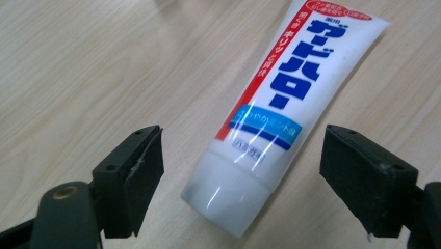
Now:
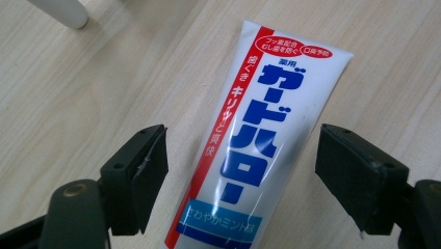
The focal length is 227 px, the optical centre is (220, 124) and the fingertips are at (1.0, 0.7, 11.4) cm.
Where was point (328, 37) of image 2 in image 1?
[371, 10]
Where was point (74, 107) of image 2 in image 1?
[140, 46]
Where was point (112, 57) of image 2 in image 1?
[179, 11]
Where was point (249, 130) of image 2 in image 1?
[296, 61]
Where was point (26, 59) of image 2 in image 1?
[107, 6]
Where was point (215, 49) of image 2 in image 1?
[268, 13]
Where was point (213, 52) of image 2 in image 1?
[265, 16]
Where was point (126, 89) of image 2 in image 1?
[186, 37]
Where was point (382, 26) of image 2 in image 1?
[417, 9]
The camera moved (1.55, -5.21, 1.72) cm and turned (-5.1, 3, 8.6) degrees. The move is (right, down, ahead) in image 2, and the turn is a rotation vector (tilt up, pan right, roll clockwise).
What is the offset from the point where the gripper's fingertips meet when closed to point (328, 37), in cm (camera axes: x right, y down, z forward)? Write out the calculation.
Match in image 1: (371, 10)
Lens distortion: small
Corrected for the turn = (371, 10) rotated by (5.1, -3, -8.6) degrees = (342, -34)
Parallax in y = -34 - 37 = -71 px
Pixels from centre = -34 - 124 = -158 px
Depth = (focal length * move down - pixels from centre * move ahead) / parallax = (227 * (-5.21) - (-158) * 1.72) / (-71) = (-1182.67 - (-271.76)) / (-71) = -910.91 / (-71) = 12.8 cm
Right of the camera = (x - centre x) * depth / focal length = (328 - 220) * 12.8 / 227 = 6.1 cm
Down from the camera = (y - centre y) * depth / focal length = (37 - 124) * 12.8 / 227 = -4.9 cm
From the fingertips = (right, down, depth) - fingertips = (6.1, -4.9, 12.8) - (1.0, 0.7, 11.4) = (5.1, -5.6, 1.4) cm
Would the fingertips close on that exact spot? no
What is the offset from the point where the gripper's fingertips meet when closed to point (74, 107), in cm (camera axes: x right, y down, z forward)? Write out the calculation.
Match in image 1: (140, 46)
Lens distortion: small
Corrected for the turn = (140, 46) rotated by (5.1, -3, -8.6) degrees = (110, 35)
Parallax in y = 35 - 107 = -72 px
Pixels from centre = 35 - 124 = -89 px
Depth = (focal length * move down - pixels from centre * move ahead) / parallax = (227 * (-5.21) - (-89) * 1.72) / (-72) = (-1182.67 - (-153.08)) / (-72) = -1029.59 / (-72) = 14.3 cm
Right of the camera = (x - centre x) * depth / focal length = (74 - 220) * 14.3 / 227 = -9.2 cm
Down from the camera = (y - centre y) * depth / focal length = (107 - 124) * 14.3 / 227 = -1.1 cm
From the fingertips = (right, down, depth) - fingertips = (-9.2, -1.1, 14.3) - (1.0, 0.7, 11.4) = (-10.2, -1.8, 2.9) cm
Would the fingertips close on that exact spot? no
